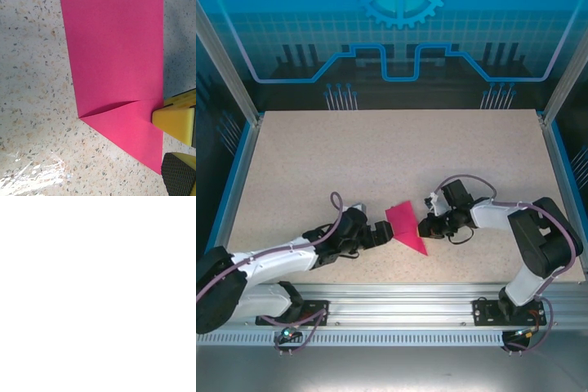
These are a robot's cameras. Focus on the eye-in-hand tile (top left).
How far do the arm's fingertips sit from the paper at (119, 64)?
Roughly 108 millimeters.
